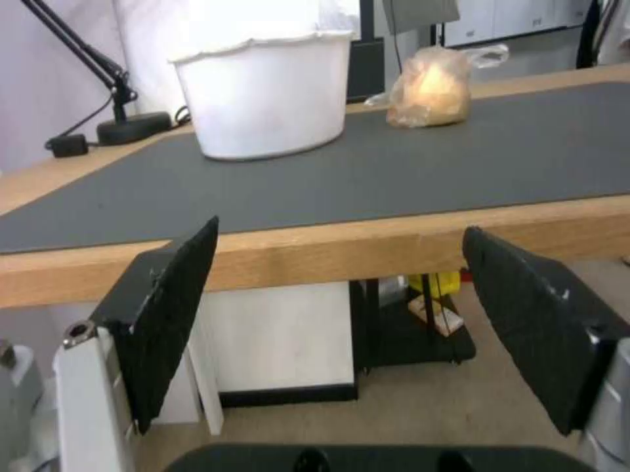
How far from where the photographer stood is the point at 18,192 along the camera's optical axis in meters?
0.400

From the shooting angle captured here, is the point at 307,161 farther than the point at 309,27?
No

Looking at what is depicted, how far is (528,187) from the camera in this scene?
0.230 m

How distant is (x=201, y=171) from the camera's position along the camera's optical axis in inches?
14.50

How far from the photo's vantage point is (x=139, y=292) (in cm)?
8.7

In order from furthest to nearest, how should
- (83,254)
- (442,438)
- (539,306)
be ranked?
(442,438) > (83,254) > (539,306)

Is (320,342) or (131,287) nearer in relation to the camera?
(131,287)

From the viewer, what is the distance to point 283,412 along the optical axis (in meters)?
1.122

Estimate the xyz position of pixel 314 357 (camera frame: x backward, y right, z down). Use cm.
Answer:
(-110.6, -0.2, 31.5)

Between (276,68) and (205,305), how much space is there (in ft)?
2.825

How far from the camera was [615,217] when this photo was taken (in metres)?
0.189

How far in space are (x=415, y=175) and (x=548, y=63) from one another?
3.320 metres

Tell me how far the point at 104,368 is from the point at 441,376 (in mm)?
1243

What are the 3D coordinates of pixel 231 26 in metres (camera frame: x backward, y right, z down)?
(-0.782, -0.203, -0.387)

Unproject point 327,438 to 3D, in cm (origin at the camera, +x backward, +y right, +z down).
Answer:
(-102.3, 4.1, 48.8)

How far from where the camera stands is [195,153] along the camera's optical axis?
1.491 feet

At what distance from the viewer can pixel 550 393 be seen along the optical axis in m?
0.085

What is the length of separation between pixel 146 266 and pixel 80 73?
0.958 meters

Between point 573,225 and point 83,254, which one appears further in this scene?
point 83,254

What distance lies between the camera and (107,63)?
2.156 feet

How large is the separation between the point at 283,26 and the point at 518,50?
281.1 centimetres

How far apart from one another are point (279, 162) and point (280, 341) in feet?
2.654

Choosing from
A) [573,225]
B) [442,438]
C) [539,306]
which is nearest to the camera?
[539,306]
